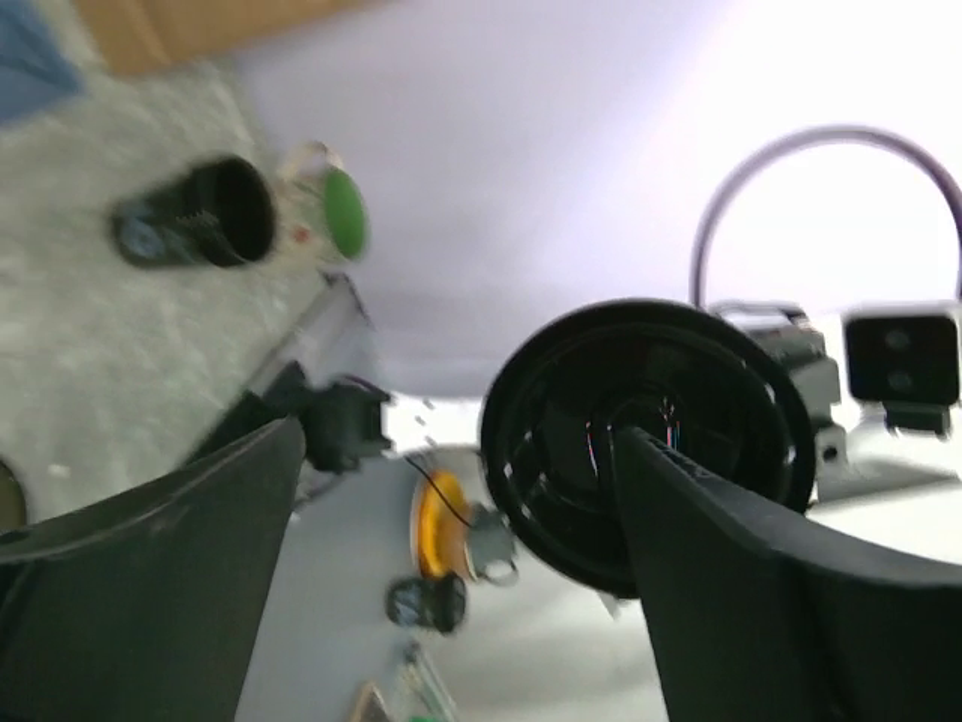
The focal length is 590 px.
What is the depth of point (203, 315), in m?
0.580
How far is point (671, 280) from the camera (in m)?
0.752
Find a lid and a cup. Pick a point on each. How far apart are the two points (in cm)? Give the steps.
Lid: pixel (659, 367), depth ≈ 16.3 cm
Cup: pixel (212, 217), depth ≈ 44.9 cm
Difference in the image plane ≈ 27.9 cm
Depth difference = 44.9 - 16.3 = 28.6 cm
Total distance = sqrt(difference in the image plane^2 + depth difference^2) = sqrt(27.9^2 + 28.6^2) = 40.0 cm
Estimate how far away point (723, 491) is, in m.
0.099
